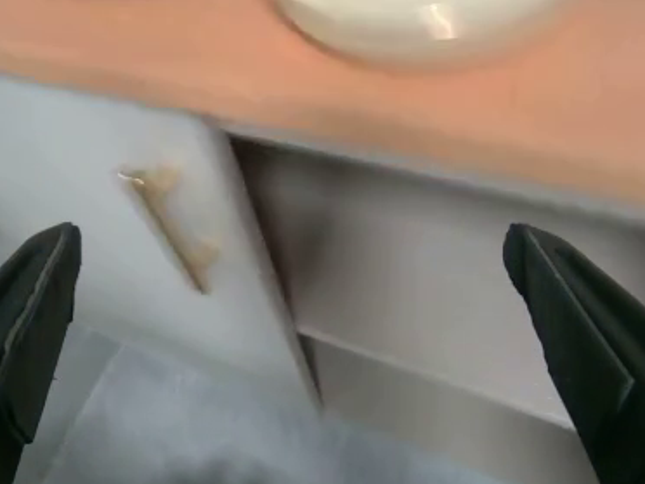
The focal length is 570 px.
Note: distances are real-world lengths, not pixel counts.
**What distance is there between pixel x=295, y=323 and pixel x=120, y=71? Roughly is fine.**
37 centimetres

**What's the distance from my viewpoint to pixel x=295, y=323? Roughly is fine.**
60 centimetres

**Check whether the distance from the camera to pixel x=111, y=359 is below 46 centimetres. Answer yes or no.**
No

